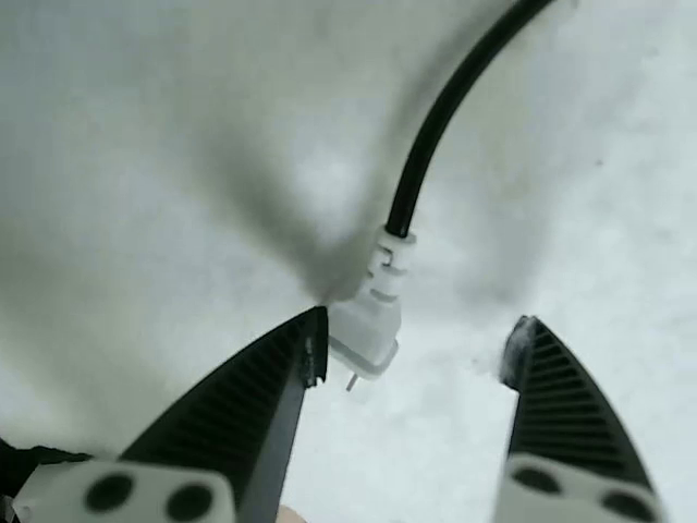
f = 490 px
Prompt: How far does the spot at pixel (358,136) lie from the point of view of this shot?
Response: Estimated at 102 mm.

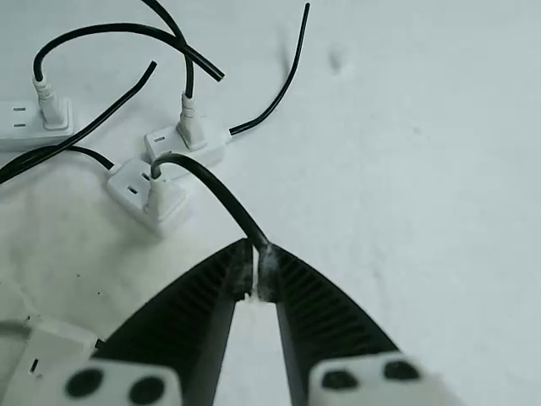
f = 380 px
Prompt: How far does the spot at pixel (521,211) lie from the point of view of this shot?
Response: Estimated at 269 mm.

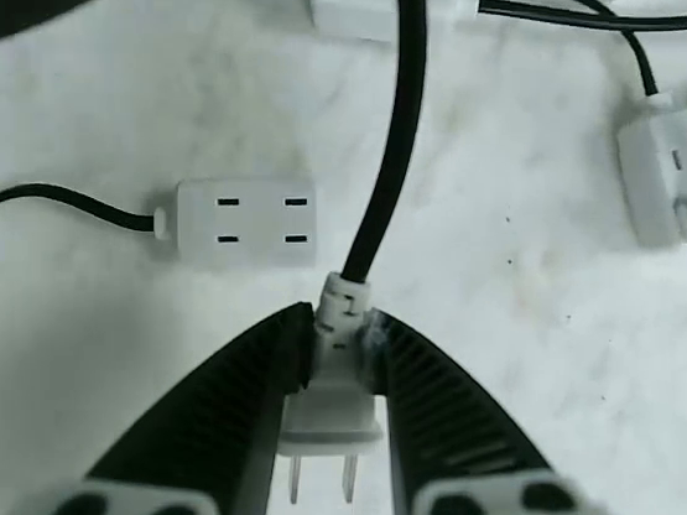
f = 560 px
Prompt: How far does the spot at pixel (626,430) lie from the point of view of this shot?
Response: Estimated at 196 mm.

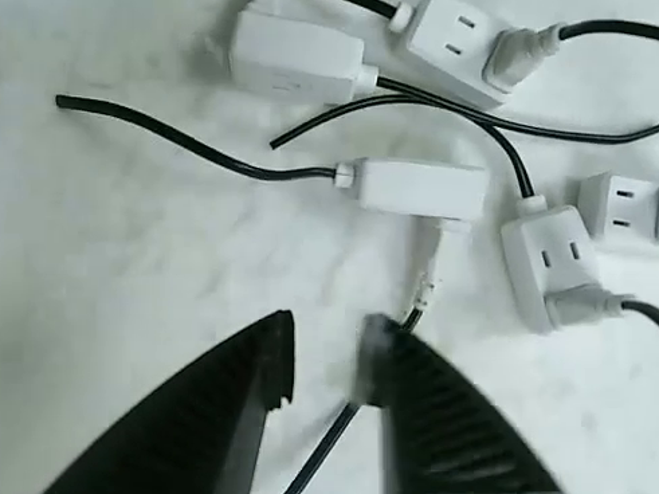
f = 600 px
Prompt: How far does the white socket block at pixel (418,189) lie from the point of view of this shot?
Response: Estimated at 220 mm.

